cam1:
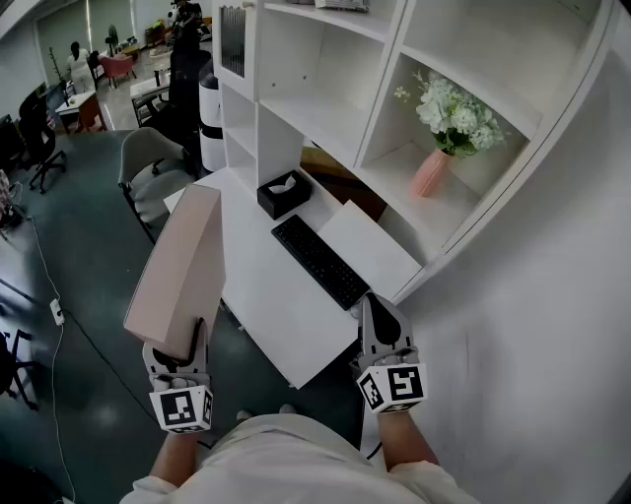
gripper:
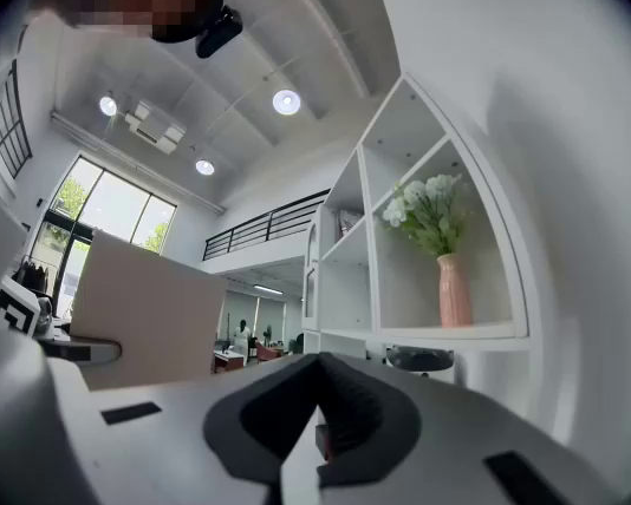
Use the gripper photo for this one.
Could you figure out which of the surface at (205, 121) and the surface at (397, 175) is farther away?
surface at (205, 121)
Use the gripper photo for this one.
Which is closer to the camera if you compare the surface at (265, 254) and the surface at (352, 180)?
surface at (352, 180)
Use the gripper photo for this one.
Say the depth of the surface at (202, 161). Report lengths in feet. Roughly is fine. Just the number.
15
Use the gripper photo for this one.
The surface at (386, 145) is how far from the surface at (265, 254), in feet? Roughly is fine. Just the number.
11
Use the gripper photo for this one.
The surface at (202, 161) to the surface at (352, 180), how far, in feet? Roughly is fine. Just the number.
19
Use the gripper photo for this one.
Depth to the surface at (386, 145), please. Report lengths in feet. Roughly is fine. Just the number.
2
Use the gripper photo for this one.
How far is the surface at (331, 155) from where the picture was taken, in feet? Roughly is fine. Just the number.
12
